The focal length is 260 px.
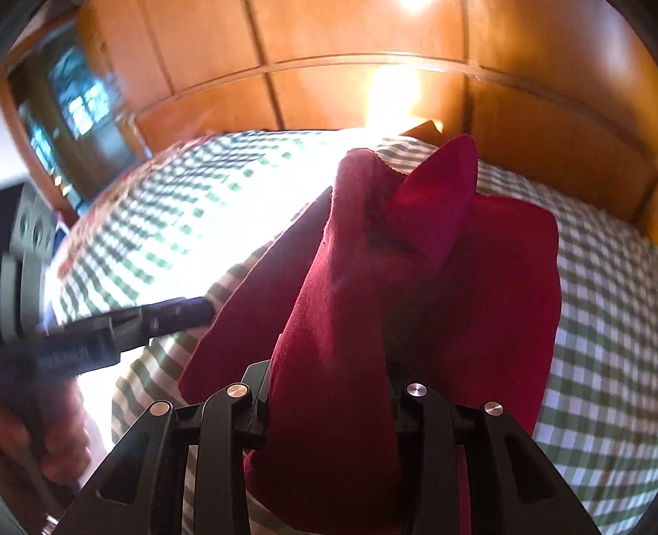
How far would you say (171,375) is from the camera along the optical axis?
174 mm

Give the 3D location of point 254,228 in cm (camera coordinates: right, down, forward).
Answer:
(-8.0, -4.2, 27.1)

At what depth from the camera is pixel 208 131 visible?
611 mm

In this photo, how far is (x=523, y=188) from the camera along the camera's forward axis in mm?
262

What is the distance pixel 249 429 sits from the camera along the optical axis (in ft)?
0.198

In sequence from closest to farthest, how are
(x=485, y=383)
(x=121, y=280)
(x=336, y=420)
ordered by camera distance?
(x=336, y=420) < (x=485, y=383) < (x=121, y=280)

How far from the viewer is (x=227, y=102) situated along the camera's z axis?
0.506 m

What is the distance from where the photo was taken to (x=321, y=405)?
0.069 meters

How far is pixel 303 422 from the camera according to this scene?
0.218ft

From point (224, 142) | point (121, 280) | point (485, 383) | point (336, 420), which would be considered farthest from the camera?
point (224, 142)

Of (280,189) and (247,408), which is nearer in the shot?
(247,408)

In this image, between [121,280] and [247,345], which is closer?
[247,345]

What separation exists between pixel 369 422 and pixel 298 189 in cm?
27.6

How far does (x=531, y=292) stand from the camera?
116 mm

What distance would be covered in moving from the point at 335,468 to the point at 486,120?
461mm

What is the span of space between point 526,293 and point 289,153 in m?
0.351

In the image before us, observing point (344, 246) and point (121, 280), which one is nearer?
point (344, 246)

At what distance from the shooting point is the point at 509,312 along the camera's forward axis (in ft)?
0.373

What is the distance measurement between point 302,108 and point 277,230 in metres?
0.349

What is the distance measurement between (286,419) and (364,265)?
0.200ft

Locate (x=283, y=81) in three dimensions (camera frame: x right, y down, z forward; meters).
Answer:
(-0.090, -0.372, 0.424)

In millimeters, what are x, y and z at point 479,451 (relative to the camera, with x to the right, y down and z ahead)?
(42, 50, 50)

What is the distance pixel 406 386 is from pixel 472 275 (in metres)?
0.086
